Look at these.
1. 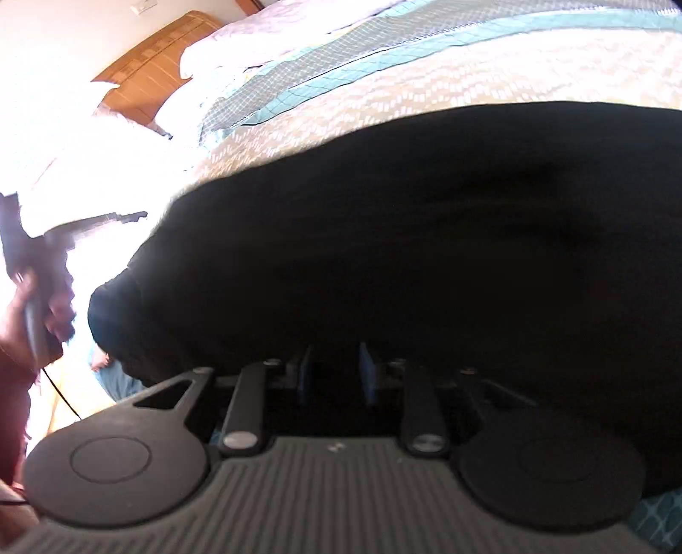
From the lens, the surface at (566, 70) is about 20.0 cm away.
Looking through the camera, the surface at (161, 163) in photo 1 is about 80.1 cm away.
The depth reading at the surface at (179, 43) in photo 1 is 112.3 cm.
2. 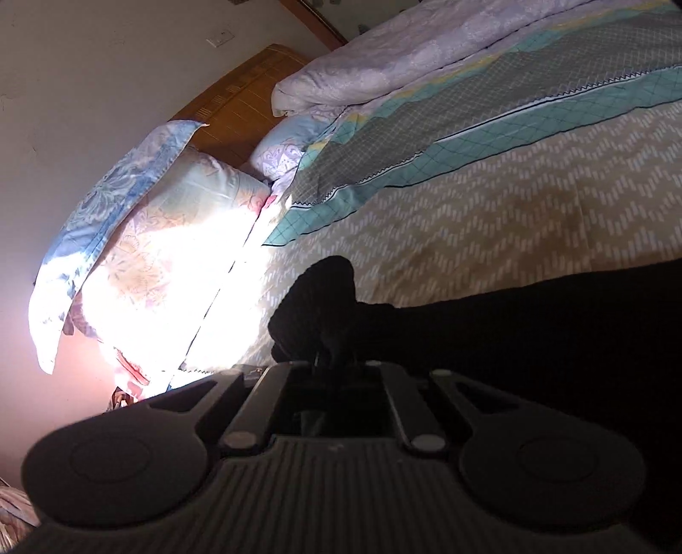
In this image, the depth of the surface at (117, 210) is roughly 62.2 cm.
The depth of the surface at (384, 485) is 4.6 cm.
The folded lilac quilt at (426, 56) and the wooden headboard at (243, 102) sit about 87.1 cm from each other.
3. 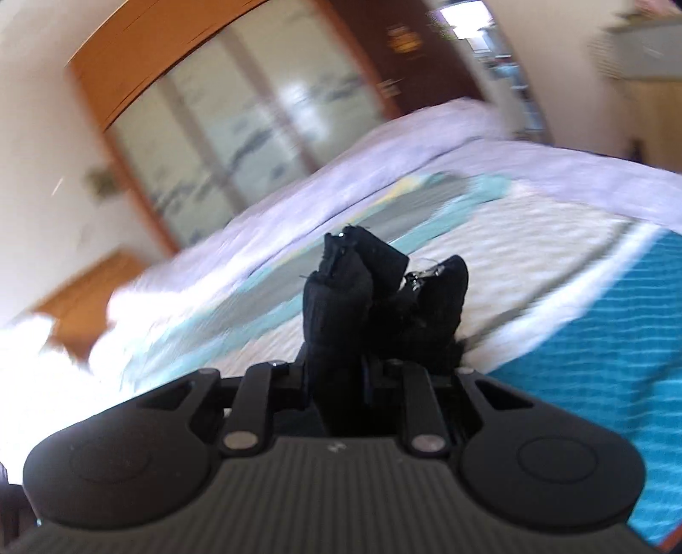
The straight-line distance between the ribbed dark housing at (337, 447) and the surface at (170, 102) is 269.7 cm.
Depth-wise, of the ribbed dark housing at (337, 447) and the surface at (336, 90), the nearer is the ribbed dark housing at (337, 447).
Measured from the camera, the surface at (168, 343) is 86.7 cm away.
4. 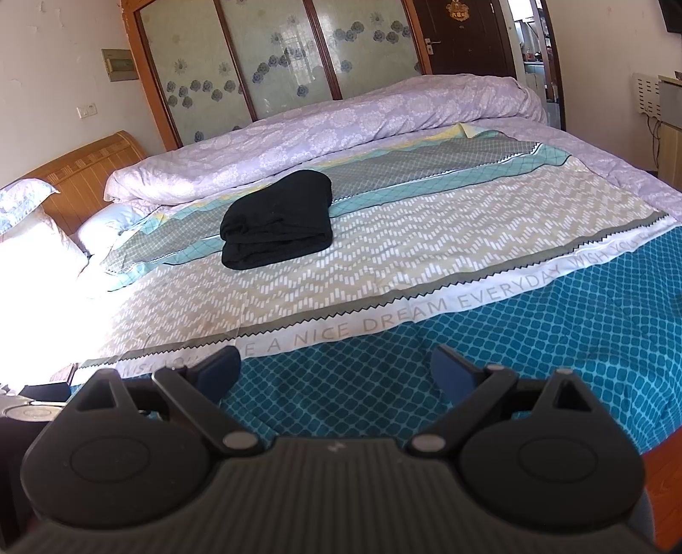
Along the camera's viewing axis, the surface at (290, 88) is 197.2 cm out.
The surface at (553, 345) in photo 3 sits 22.0 cm from the camera.
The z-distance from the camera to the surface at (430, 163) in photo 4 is 69.3 cm.
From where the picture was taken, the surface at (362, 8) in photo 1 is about 67.0 cm away.
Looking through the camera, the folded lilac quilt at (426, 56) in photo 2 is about 68.9 cm away.
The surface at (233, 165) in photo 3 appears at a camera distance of 221.8 cm.
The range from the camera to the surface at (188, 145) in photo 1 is 68.1 cm.
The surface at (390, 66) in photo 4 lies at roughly 186.1 cm from the camera.
